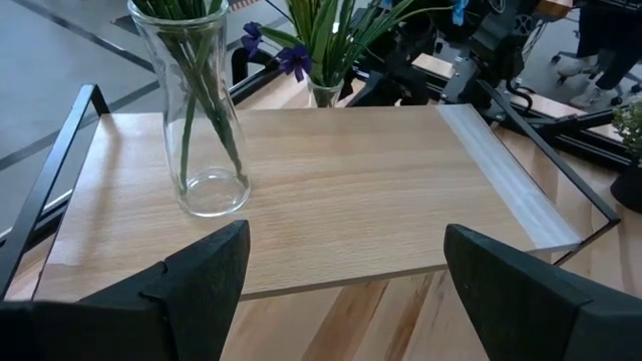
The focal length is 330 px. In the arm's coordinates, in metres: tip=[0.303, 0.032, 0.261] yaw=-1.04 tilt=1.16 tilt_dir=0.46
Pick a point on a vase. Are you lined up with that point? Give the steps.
Vase: at (184, 41)
Where the gripper would land if it went straight down: (314, 357)
Offset right in the picture ≈ -0.081 m
Offset up in the picture ≈ 0.097 m
Picture right, in the arm's axes = (cos(yaw), sin(yaw)) = (cos(-1.04), sin(-1.04)) = (0.506, -0.862)
Picture up, in the arm's axes = (-sin(yaw), cos(yaw)) = (0.862, 0.506)
Move = offset right × picture right + offset up × picture up = -0.081 × (0.506, -0.862) + 0.097 × (0.862, 0.506) = (0.043, 0.119) m
Target = tip + move = (0.303, 0.032) + (0.043, 0.119) = (0.346, 0.151) m
Length of the move = √(0.043² + 0.119²) = 0.127 m
Lined up (within 0.02 m)? 0.127 ≥ 0.02, so no
